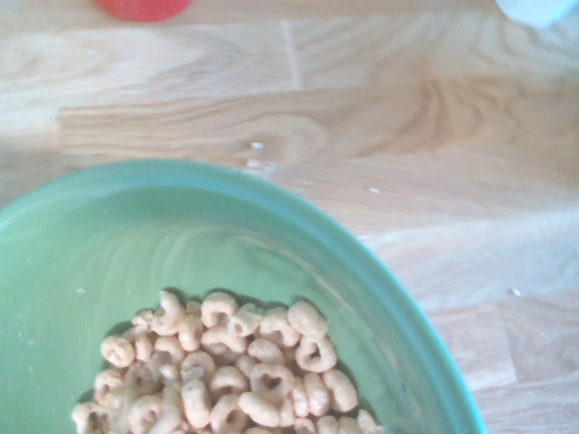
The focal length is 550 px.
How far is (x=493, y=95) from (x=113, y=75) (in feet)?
0.808

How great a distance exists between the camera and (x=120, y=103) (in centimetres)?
33.1

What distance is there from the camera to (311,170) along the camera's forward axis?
1.113ft

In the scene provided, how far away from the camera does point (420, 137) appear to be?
1.168 ft

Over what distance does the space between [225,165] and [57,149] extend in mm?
96

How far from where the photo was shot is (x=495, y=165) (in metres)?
0.359

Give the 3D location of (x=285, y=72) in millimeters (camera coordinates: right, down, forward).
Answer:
(-3, -89, 353)

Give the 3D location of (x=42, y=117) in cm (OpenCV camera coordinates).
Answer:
(-14.5, -5.5, 32.2)

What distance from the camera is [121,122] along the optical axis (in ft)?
1.078

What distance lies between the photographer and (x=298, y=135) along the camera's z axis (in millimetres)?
344

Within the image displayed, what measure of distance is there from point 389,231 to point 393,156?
0.050 m

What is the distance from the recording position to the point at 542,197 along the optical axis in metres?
0.359

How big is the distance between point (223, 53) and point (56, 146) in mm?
116

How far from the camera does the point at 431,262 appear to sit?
33.6 cm

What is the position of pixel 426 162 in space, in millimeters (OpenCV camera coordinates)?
(87, -32, 353)

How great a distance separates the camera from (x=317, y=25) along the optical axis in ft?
1.195

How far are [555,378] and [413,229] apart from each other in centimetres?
12.1

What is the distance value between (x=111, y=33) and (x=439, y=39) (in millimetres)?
214
